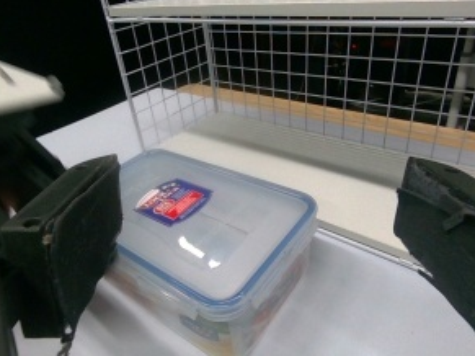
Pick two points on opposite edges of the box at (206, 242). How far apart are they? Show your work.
True size ≈ 12.9 cm
Endpoints: (179, 332), (228, 171)
Apparent size = sqrt((228 - 179)^2 + (332 - 171)^2) = 168 px
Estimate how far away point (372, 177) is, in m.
0.377
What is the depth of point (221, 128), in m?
0.528
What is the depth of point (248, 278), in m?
0.210
